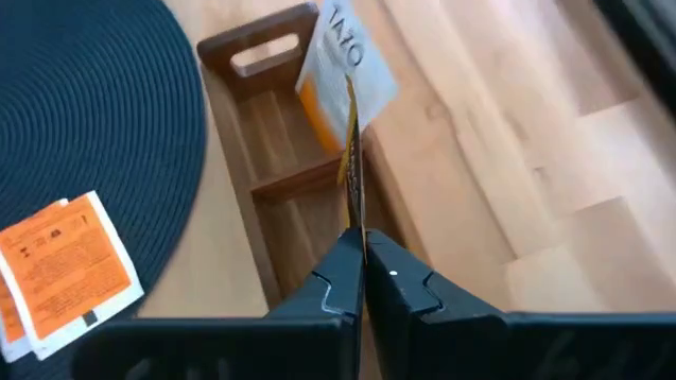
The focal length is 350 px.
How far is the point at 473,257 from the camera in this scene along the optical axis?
20.5 cm

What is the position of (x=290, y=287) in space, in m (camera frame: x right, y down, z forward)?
(-0.028, 0.058, 0.206)

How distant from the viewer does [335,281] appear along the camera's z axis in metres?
0.071

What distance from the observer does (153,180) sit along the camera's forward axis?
0.230 m

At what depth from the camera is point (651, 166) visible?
0.691 feet

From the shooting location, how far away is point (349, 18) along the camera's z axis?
0.160 m

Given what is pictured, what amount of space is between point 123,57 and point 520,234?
30.3 centimetres

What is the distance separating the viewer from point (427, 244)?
0.208 m

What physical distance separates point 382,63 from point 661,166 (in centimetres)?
19.1

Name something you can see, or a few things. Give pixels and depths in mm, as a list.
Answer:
- box (280, 180): 199 mm
- white-and-orange sachet (343, 57): 169 mm

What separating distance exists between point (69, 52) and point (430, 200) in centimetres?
29.1

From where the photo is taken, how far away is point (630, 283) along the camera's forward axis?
19.5cm

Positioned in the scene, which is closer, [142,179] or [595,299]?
[595,299]

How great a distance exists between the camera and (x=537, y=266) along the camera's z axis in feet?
0.658

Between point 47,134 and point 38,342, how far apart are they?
0.141m

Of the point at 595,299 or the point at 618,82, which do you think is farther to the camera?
the point at 618,82

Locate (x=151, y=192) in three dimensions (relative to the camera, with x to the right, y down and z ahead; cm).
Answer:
(-12.4, 0.2, 22.8)

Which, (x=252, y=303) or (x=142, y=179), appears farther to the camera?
(x=142, y=179)
